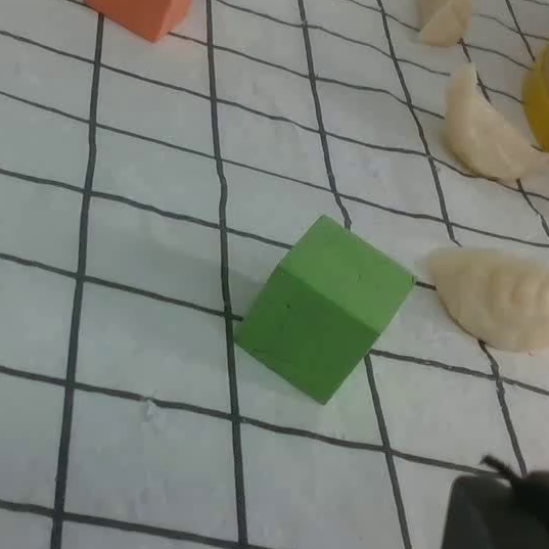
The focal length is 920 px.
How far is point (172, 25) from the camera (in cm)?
39.2
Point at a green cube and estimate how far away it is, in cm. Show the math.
Position in the image: (336, 287)
Edge pixels: (276, 372), (368, 244)
Size in the image = sqrt((368 - 276)^2 + (372 - 244)^2) = 158 px
Physical size ≈ 4.7 cm
Distance from the camera = focal length * physical size / size in the image = 920 * 4.7 / 158 = 27.4 cm
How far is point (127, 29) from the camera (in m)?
0.39
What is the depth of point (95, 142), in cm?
32.6
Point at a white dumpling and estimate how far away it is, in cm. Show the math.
Position in the image: (514, 301)
Edge pixels: (485, 342), (513, 254)
Size in the image = sqrt((513 - 485)^2 + (342 - 254)^2) = 92 px
Physical size ≈ 3.3 cm
Distance from the camera = focal length * physical size / size in the image = 920 * 3.3 / 92 = 33.0 cm
